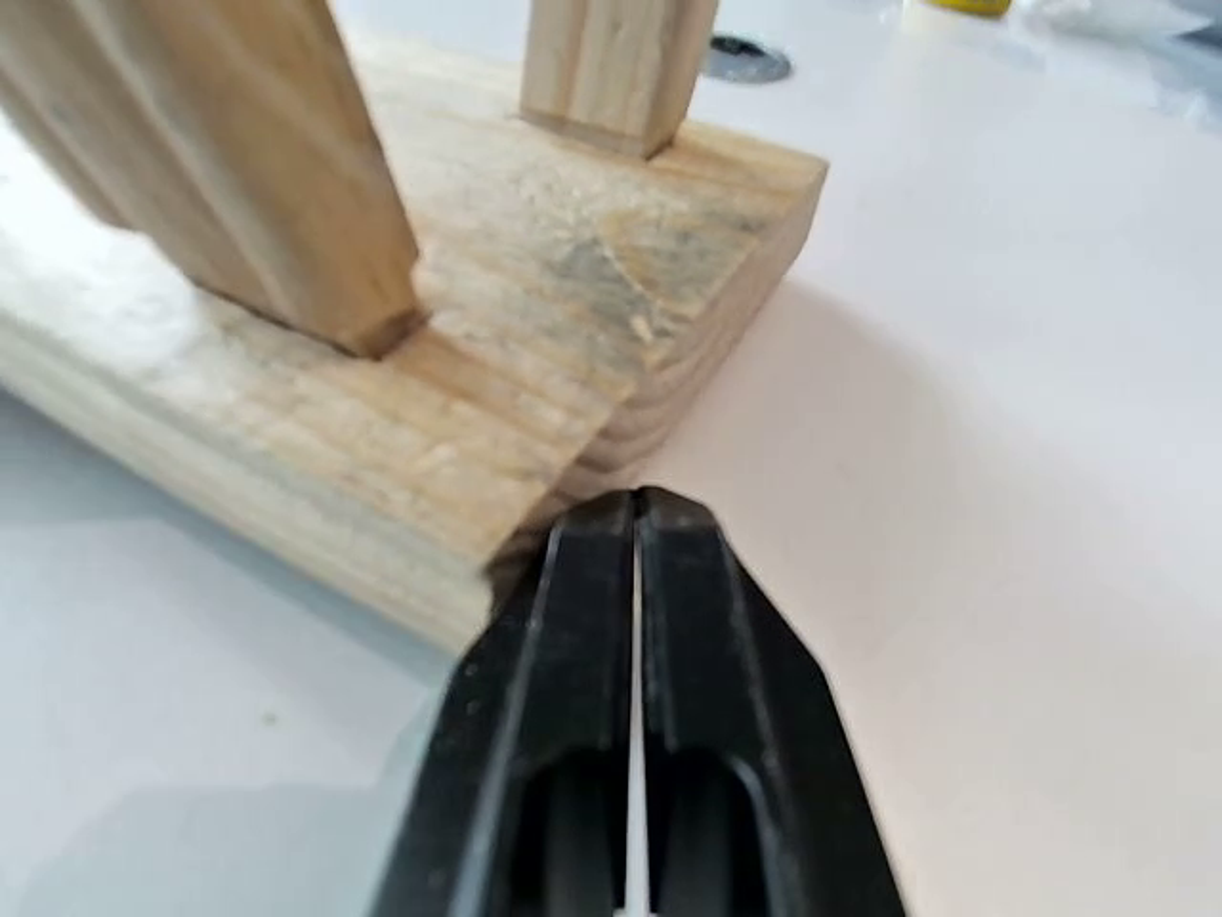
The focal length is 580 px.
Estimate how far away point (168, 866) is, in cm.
7.7
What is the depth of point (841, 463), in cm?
12.4
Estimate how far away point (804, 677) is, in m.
0.06
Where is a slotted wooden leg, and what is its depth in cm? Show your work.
Position in the image: (613, 65)
Endpoints: (527, 58), (694, 80)
Apparent size = √((694 - 527)² + (80 - 58)²) = 168 px
Real size ≈ 4.0 cm
Depth = focal length × real size / apparent size = 580 × 4.0 / 168 = 13.8 cm
